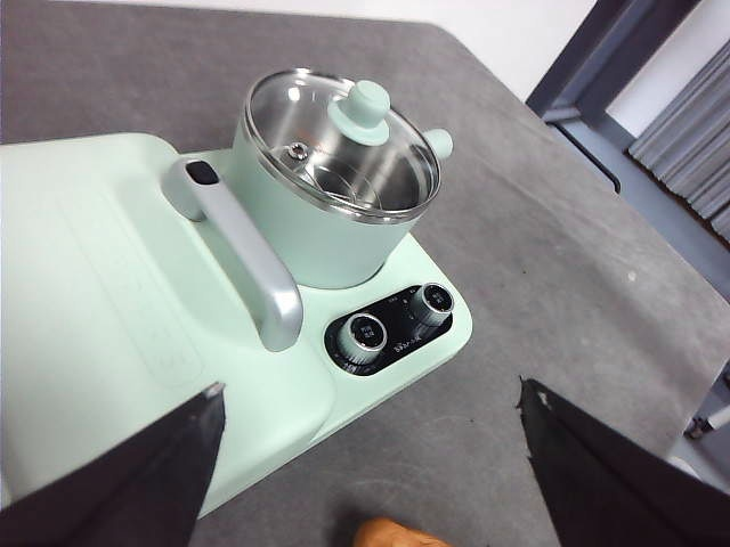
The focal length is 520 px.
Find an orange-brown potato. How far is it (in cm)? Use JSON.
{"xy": [376, 530], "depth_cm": 33.3}
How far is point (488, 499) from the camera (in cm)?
42.2
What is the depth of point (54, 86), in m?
0.493
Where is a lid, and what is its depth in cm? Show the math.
Location: (331, 133)
Endpoints: (276, 73), (413, 217)
Size in the image = √((413 - 276)² + (217 - 73)²) = 199 px
Physical size ≈ 14.9 cm
Distance = focal length × physical size / size in the image = 520 × 14.9 / 199 = 38.9 cm
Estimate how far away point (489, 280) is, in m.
0.600
